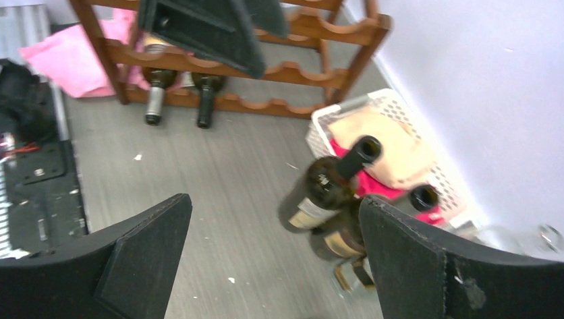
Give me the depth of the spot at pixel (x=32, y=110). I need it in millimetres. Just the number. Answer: 445
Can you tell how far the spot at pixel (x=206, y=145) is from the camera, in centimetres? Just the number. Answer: 57.5
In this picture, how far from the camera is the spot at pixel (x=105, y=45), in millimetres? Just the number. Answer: 442
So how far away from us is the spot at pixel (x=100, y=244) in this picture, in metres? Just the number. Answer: 0.081
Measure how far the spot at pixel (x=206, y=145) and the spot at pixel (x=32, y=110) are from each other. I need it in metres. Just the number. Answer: 0.278
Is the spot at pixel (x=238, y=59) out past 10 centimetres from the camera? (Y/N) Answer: Y.
